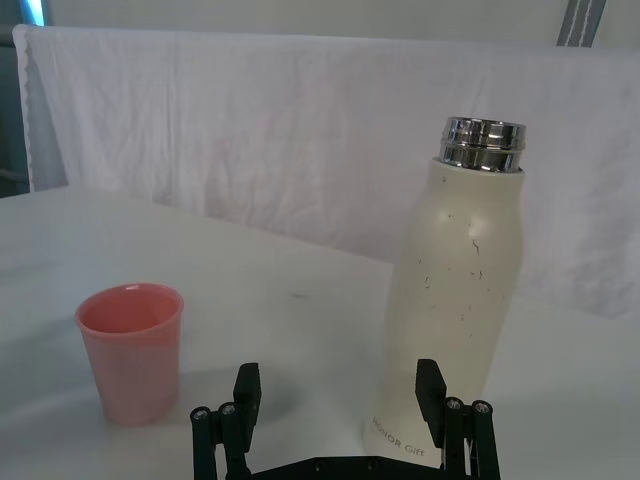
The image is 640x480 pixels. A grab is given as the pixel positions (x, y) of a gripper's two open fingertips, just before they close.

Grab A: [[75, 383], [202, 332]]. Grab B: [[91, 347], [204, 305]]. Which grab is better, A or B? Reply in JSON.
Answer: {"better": "A", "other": "finger_hits_object"}

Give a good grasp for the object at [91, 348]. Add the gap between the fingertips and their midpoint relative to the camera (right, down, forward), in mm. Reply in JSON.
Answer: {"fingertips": [[62, 355], [199, 329]], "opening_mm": 89, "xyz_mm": [-133, 68, 279]}

